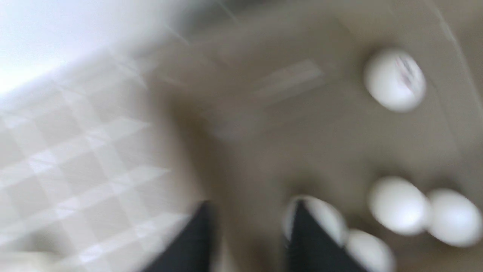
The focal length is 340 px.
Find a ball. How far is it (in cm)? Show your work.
Position in the image: (457, 225)
Endpoints: (455, 192), (455, 246)
Apparent span = 246 - 192 = 54 px
Physical span ≈ 4.5 cm
Distance = focal length · physical span / apparent span = 340 · 4.5 / 54 = 28.3 cm
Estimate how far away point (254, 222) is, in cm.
28.6
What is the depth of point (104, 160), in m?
0.283
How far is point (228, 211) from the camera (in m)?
0.285
